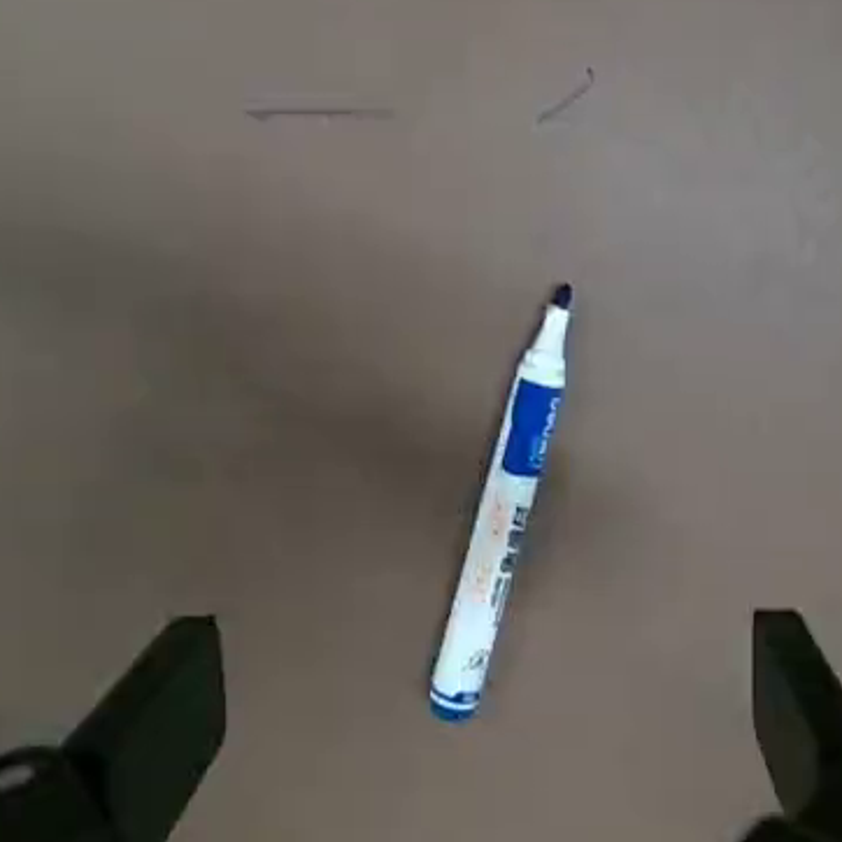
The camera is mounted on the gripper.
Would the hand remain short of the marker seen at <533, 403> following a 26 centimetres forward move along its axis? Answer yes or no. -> No
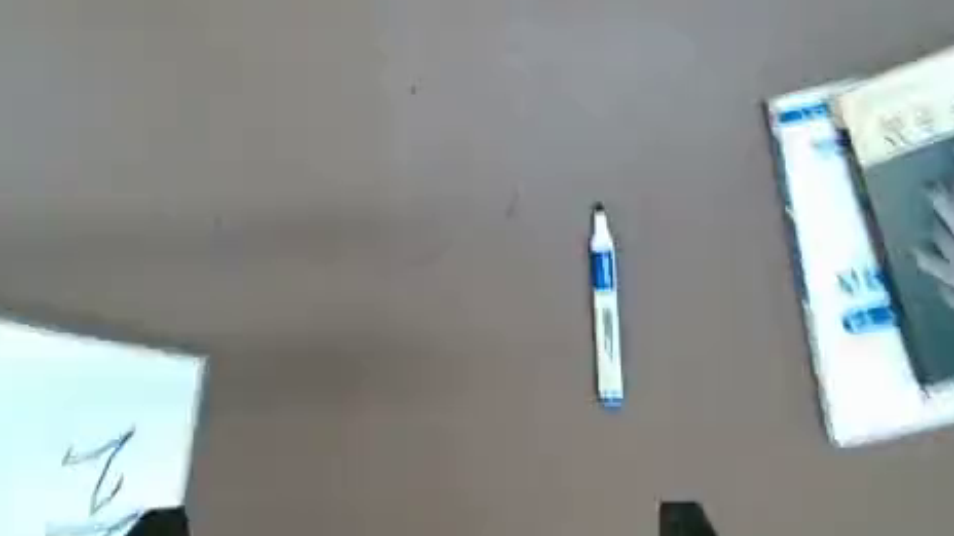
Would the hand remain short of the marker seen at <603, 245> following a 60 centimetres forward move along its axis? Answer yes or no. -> No
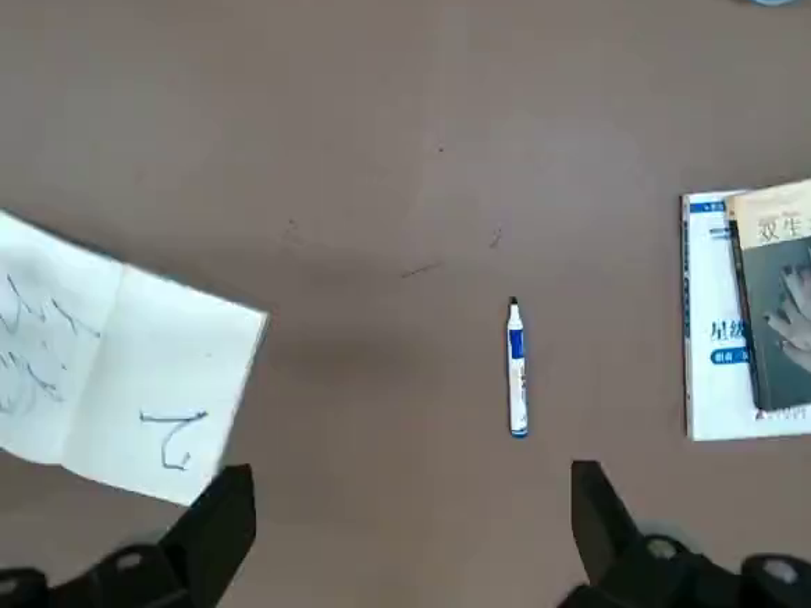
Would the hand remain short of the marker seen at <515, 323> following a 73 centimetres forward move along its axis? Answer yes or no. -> No
